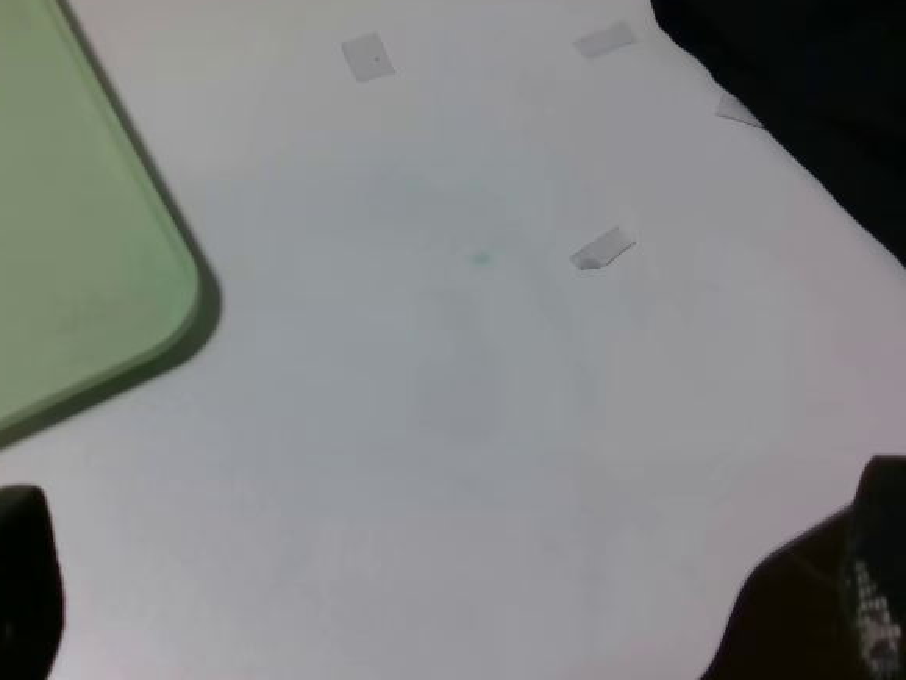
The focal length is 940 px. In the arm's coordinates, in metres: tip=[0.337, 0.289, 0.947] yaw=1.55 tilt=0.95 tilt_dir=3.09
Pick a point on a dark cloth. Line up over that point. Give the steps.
Dark cloth: at (792, 16)
Going straight down, the gripper lands: below the image
Offset right in the image ≈ 0.191 m
Offset up in the image ≈ 0.323 m
Image right, in the arm's axes = (cos(yaw), sin(yaw)) = (cos(1.55), sin(1.55)) = (0.021, 1.000)
Image up, in the arm's axes = (-sin(yaw), cos(yaw)) = (-1.000, 0.021)
Move = offset right * image right + offset up * image up = 0.191 * (0.021, 1.000) + 0.323 * (-1.000, 0.021) = (-0.319, 0.198) m
Target = tip + move = (0.337, 0.289) + (-0.319, 0.198) = (0.018, 0.487) m
Distance to move = sqrt((-0.319)^2 + 0.198^2) = 0.375 m
Lined up already (within 0.02 m)? 0.375 >= 0.02, so no
